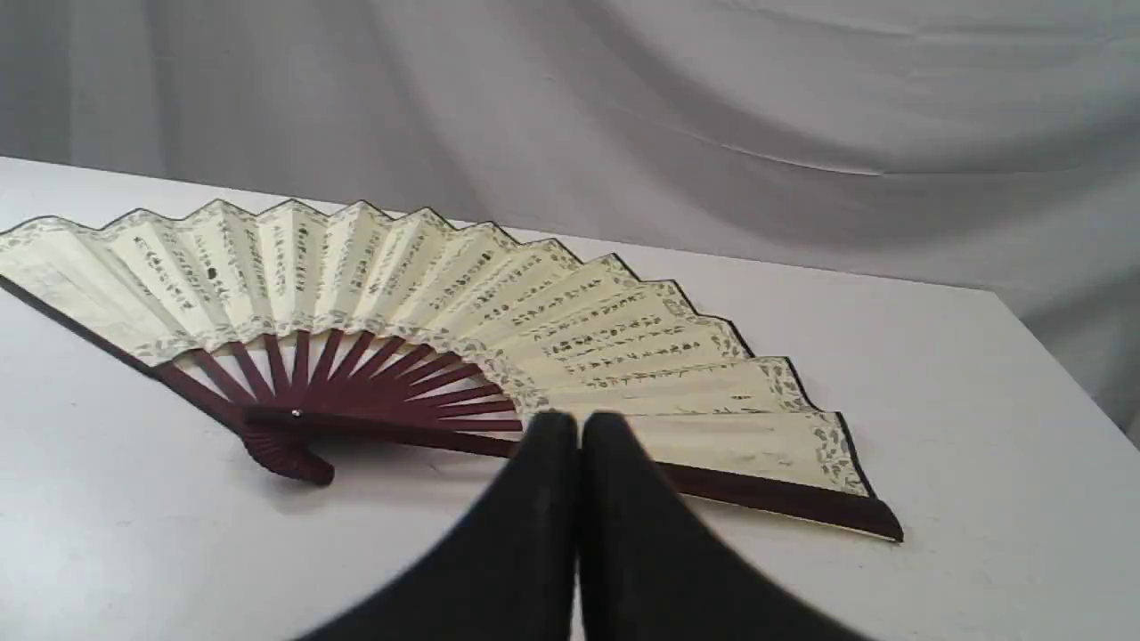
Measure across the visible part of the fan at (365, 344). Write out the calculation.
Physical size ≈ 46.4 cm
Opposite edges: (48, 314), (801, 387)
Size in pixels = √((801 - 48)² + (387 - 314)²) = 757 px
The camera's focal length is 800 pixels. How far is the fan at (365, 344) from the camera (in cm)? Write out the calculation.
Distance from the camera = focal length × physical size / size in pixels = 800 × 46.4 / 757 = 49.0 cm
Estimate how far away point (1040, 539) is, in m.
0.42
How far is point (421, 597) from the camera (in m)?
0.07
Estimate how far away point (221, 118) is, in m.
1.39
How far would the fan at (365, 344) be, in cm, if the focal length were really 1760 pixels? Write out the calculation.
Distance from the camera = focal length × physical size / size in pixels = 1760 × 46.4 / 757 = 107.9 cm
